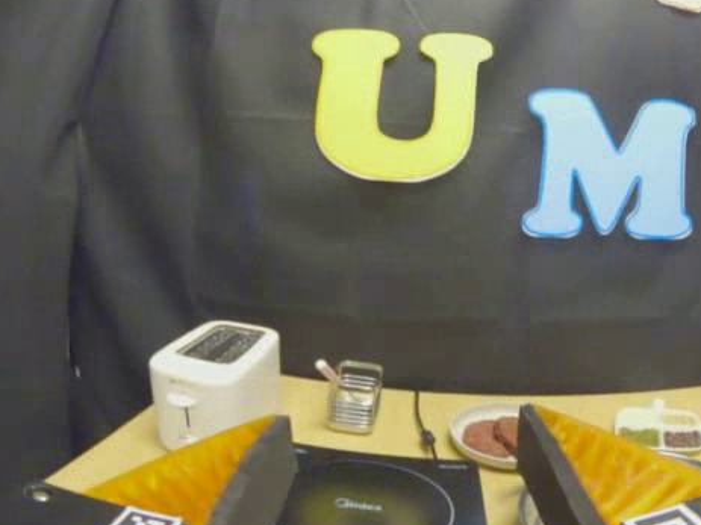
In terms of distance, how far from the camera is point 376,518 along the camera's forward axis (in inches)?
17.83

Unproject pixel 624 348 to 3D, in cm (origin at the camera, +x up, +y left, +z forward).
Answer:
(-22.3, -54.2, 86.2)

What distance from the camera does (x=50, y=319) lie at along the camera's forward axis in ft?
2.769

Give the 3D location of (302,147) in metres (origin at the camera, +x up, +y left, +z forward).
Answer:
(0.243, 0.095, 0.888)

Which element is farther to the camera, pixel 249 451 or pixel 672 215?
pixel 672 215

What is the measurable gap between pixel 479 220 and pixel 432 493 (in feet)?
1.851

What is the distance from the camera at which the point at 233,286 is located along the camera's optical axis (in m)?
0.943

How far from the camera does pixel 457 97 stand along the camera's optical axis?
2.733ft

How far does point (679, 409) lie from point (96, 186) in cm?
127.2

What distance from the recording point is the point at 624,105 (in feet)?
2.628

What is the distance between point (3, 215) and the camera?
0.724m

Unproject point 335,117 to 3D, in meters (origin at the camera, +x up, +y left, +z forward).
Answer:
(0.305, 0.032, 0.866)

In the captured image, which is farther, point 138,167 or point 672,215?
point 138,167

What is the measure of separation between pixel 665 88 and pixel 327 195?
0.742 meters

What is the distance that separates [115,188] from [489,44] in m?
0.846

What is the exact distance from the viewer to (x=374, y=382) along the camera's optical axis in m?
0.757

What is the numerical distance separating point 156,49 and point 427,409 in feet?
3.173

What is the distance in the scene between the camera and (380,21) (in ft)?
2.755

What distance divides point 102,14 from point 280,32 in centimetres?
43.2

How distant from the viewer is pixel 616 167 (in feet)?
2.691
